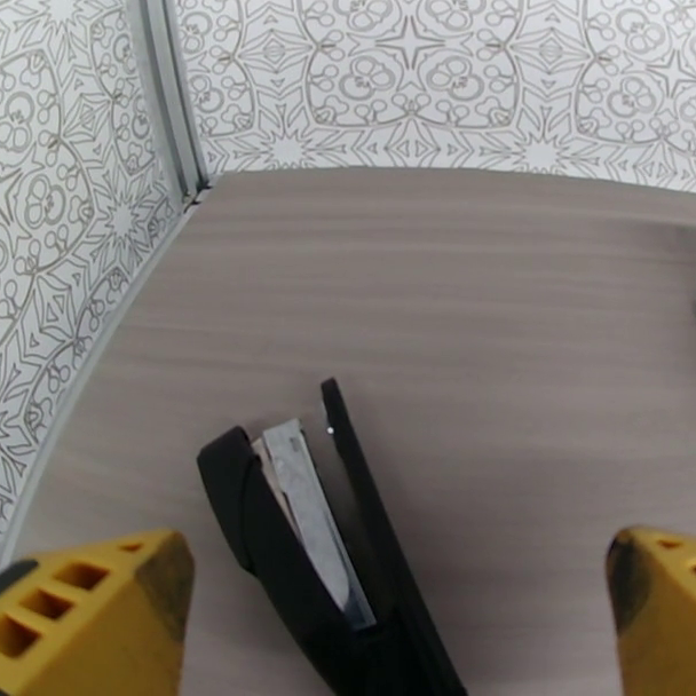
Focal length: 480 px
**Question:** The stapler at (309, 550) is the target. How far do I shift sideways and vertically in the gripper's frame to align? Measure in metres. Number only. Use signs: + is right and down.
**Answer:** (-0.032, 0.059)

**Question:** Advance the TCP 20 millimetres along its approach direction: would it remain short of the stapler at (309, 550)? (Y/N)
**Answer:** Y.

